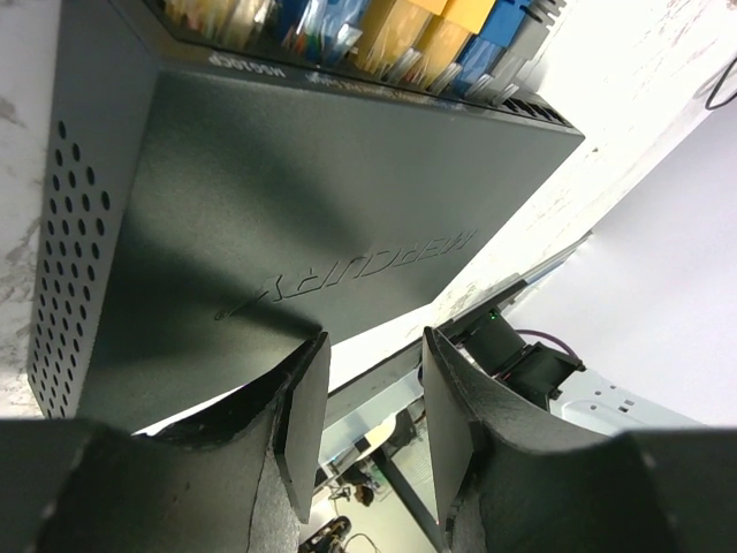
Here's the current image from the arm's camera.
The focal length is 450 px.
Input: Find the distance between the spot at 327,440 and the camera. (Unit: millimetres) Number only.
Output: 584
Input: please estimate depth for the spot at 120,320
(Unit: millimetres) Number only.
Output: 76
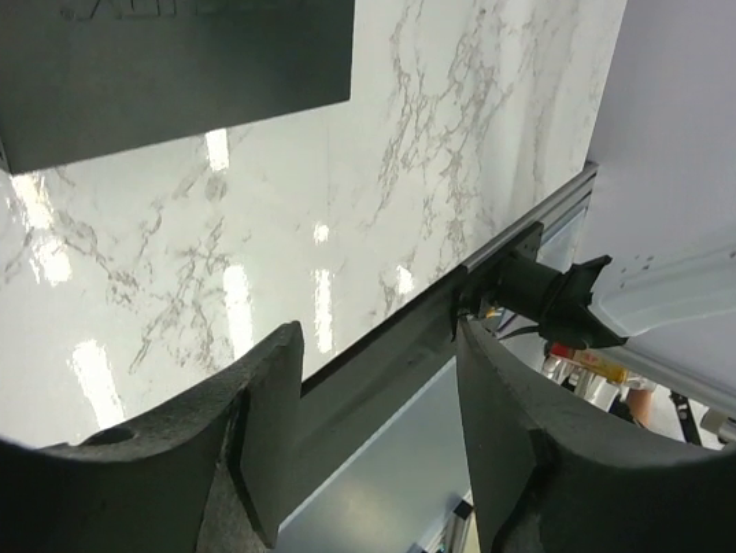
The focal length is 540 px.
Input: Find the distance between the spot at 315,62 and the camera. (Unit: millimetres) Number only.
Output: 242
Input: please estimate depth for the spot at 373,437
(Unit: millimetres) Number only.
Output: 512
